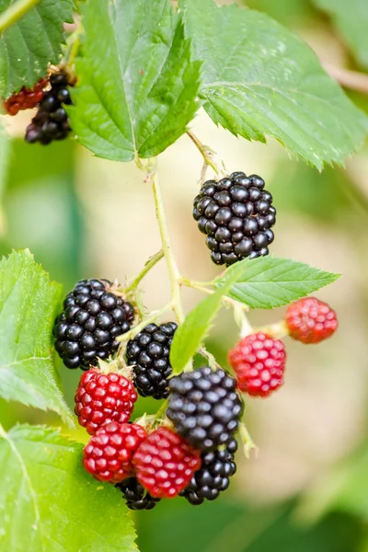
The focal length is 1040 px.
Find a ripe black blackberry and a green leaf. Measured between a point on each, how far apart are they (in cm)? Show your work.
Ripe black blackberry: at (91, 323), depth ~ 25.4 cm
Green leaf: at (274, 281), depth ~ 24.6 cm
Gap in the image plane ~ 4.5 cm
Depth gap = 25.4 - 24.6 = 0.8 cm
Total distance = sqrt(gap in the image plane**2 + depth gap**2) = sqrt(4.5**2 + 0.8**2) = 4.6 cm
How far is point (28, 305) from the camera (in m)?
0.252
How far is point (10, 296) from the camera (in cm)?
24.9
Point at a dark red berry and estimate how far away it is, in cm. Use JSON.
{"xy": [51, 112], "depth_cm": 29.1}
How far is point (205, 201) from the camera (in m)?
0.257
